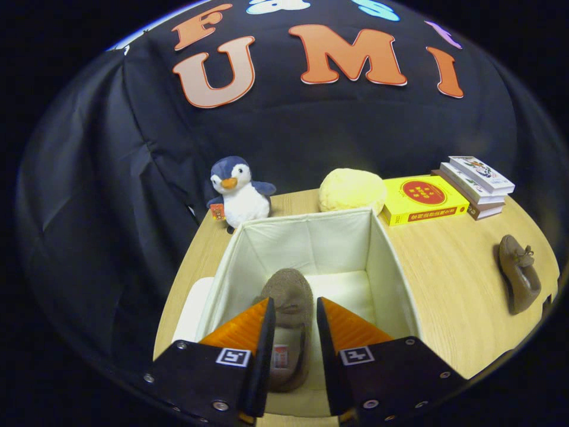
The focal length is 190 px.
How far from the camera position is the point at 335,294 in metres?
0.291

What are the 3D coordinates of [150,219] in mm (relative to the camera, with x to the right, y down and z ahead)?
(-601, 21, 723)

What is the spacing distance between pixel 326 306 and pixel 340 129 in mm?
614

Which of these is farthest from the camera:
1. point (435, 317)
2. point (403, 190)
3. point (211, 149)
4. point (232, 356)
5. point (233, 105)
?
point (211, 149)

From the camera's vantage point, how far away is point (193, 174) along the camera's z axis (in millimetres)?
779

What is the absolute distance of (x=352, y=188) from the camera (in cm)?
38.6

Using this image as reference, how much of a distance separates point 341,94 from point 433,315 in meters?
0.684

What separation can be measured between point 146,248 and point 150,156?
0.467m

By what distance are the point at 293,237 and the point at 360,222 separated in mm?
101

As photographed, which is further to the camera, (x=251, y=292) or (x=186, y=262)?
(x=186, y=262)

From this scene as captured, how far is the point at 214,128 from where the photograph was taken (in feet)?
2.013

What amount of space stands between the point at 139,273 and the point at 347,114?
3.646ft

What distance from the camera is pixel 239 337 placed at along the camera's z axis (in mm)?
84

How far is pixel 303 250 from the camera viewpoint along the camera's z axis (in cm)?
30.0

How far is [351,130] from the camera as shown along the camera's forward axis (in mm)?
564

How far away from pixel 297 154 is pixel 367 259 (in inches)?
19.09

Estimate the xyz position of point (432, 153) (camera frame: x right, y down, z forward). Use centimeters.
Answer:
(56.7, -27.6, 56.1)

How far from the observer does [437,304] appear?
0.716ft

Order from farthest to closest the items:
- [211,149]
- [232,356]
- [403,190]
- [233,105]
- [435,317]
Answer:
[211,149]
[233,105]
[403,190]
[435,317]
[232,356]

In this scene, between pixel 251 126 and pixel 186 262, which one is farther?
pixel 251 126

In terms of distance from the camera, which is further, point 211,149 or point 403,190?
point 211,149

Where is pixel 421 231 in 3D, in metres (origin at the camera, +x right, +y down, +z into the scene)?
(0.321, 0.046, 0.375)

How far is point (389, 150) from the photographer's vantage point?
23.10 inches
